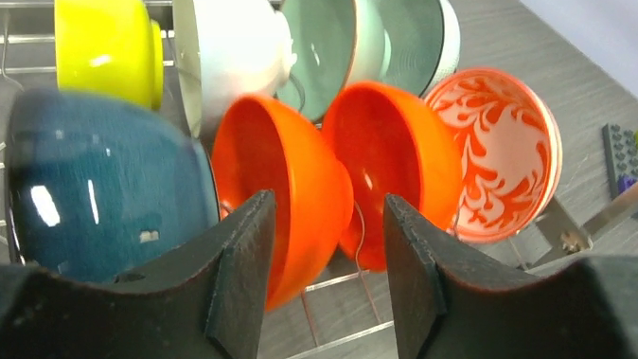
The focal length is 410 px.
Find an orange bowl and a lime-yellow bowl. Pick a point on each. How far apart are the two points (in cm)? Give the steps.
Orange bowl: at (258, 124), depth ≈ 22.3 cm
Lime-yellow bowl: at (108, 34), depth ≈ 21.0 cm
Difference in the image plane ≈ 8.9 cm
Depth difference = 22.3 − 21.0 = 1.3 cm
Straight-line distance = √(difference in the image plane² + depth difference²) = √(8.9² + 1.3²) = 9.0 cm
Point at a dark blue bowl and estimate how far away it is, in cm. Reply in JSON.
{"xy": [113, 199], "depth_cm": 13.6}
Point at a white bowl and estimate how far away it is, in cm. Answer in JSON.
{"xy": [230, 29], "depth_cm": 23.1}
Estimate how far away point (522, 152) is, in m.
0.283
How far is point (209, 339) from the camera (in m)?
0.072
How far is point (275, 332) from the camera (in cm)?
26.0
